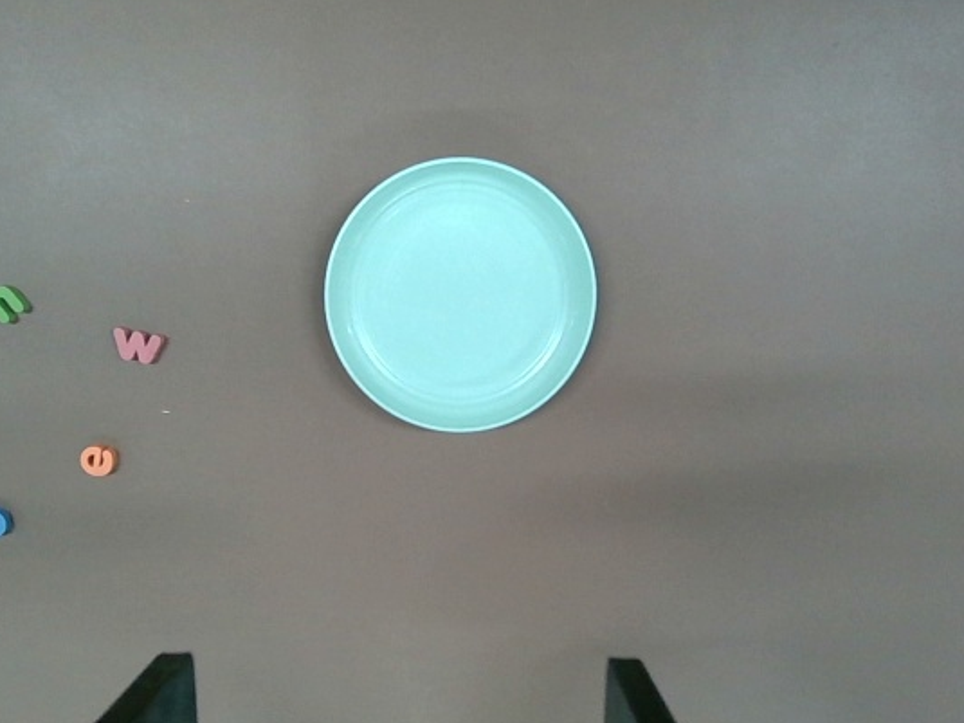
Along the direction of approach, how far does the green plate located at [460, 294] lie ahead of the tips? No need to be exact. 38 centimeters
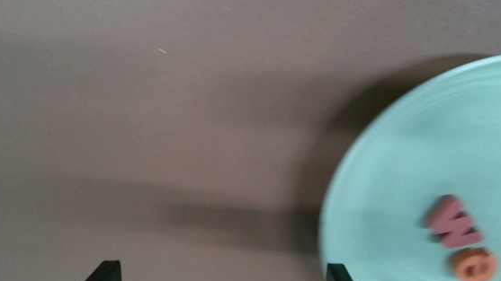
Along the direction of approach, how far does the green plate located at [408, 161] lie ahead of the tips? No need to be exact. 5 centimeters
